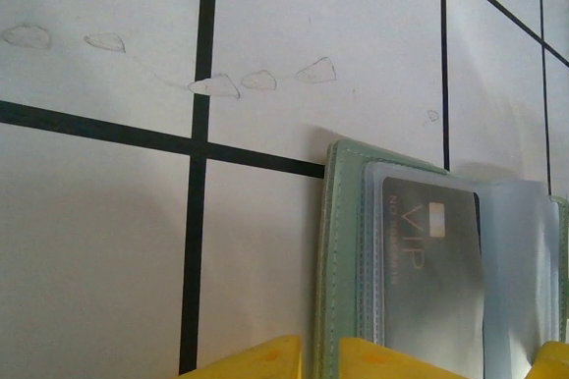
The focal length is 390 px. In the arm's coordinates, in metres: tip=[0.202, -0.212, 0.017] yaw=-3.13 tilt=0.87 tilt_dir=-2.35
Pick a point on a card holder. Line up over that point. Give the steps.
Card holder: pixel (329, 272)
Where the gripper would land: (311, 353)
Offset right in the image ≈ 0.005 m
Offset up in the image ≈ 0.020 m
Image right, in the arm's axes = (cos(yaw), sin(yaw)) = (cos(-3.13), sin(-3.13)) = (-1.000, -0.012)
Image up, in the arm's axes = (-sin(yaw), cos(yaw)) = (0.012, -1.000)
Move = offset right * image right + offset up * image up = 0.005 * (-1.000, -0.012) + 0.020 * (0.012, -1.000) = (-0.005, -0.020) m
Goal = tip + move = (0.202, -0.212) + (-0.005, -0.020) = (0.197, -0.232) m
Distance to move = sqrt((-0.005)^2 + (-0.020)^2) = 0.021 m
Lined up to begin with (within 0.02 m)? 0.021 >= 0.02, so no
